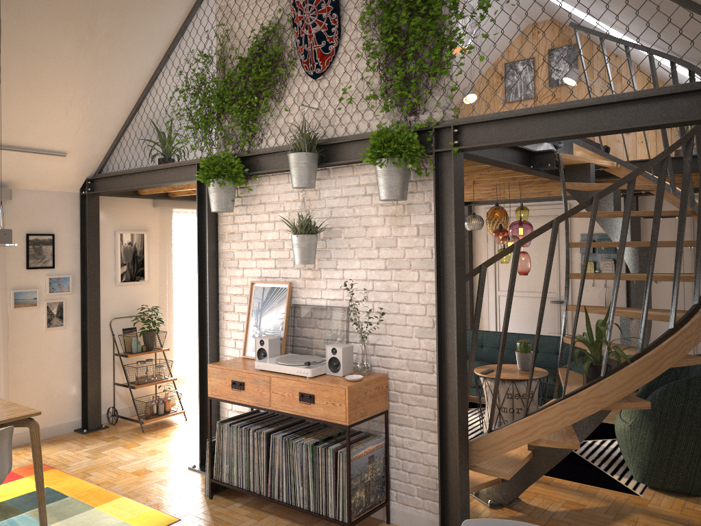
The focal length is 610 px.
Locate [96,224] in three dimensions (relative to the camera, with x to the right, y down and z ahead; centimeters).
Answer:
(-255, -12, 608)

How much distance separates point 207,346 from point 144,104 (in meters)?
2.37

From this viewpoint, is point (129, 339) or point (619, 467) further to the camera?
point (129, 339)

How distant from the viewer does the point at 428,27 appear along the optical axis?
12.0ft

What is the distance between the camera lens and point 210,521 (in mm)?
3974

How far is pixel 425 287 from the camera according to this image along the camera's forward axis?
12.4 feet

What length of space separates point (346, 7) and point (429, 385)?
102 inches

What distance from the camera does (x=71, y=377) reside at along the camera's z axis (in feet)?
19.7

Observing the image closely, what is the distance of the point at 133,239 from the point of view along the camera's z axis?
21.6ft

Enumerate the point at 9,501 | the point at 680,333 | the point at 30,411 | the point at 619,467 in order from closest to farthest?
the point at 680,333 → the point at 30,411 → the point at 9,501 → the point at 619,467

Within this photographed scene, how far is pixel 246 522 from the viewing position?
396 cm

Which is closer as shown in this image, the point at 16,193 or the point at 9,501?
the point at 9,501

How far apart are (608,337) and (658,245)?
119 centimetres

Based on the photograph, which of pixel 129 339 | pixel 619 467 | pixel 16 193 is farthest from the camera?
pixel 129 339

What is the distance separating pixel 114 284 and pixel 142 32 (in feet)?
8.86

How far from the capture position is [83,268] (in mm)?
6088

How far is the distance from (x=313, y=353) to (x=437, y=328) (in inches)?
41.8

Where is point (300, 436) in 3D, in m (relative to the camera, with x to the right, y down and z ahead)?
(-0.33, 1.30, 3.96)

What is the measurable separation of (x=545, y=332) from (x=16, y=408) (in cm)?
632

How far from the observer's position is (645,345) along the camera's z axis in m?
4.05

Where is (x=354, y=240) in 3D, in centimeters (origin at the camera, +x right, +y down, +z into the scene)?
(3, 2, 413)

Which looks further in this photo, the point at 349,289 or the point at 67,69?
the point at 67,69

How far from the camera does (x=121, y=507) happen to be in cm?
417
